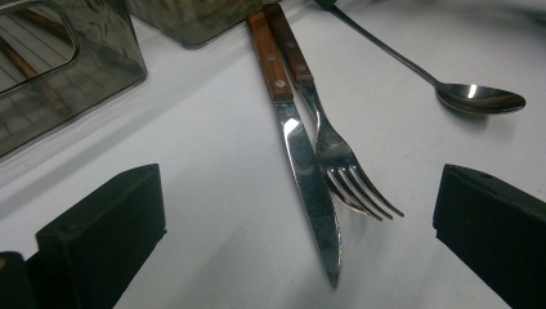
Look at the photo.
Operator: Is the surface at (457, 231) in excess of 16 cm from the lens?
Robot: No.
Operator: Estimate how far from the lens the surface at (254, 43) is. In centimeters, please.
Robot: The surface at (254, 43) sits about 20.5 cm away.
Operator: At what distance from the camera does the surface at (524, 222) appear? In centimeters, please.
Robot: I'd estimate 6.1 cm.
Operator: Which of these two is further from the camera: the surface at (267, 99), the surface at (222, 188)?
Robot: My answer is the surface at (267, 99).
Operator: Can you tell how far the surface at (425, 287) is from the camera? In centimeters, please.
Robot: 12.2 cm from the camera.
